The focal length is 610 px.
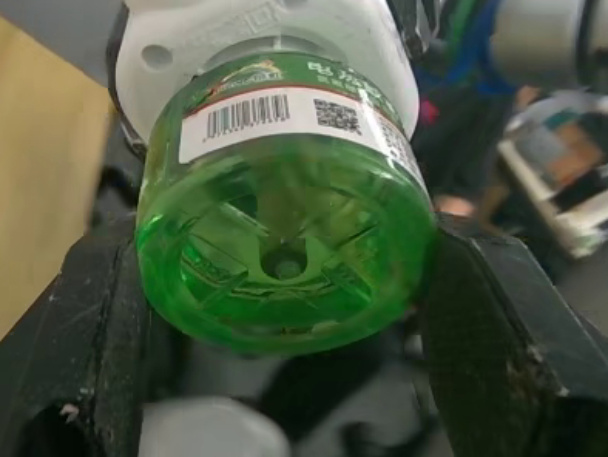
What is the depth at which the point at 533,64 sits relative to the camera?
321 mm

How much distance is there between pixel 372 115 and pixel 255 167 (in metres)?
0.021

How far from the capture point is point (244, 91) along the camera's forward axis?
87 mm

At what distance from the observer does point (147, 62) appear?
10.2 cm

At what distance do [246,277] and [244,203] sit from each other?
0.013 m

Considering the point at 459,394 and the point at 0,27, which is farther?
the point at 0,27

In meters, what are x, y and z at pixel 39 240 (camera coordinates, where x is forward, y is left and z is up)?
(0.412, 0.184, -0.008)

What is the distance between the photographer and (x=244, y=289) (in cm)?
9.0

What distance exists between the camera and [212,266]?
8.7 centimetres

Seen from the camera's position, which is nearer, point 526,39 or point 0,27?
point 526,39

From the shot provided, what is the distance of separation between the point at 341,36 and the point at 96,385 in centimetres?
6.9

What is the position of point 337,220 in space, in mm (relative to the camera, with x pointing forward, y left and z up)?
(84, -4, 1)

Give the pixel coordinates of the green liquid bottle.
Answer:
[283, 223]

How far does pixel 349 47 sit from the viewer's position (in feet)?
0.338

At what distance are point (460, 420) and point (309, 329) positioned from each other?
0.98 inches

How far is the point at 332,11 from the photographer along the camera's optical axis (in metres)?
0.099

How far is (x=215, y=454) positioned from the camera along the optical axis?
0.427 metres
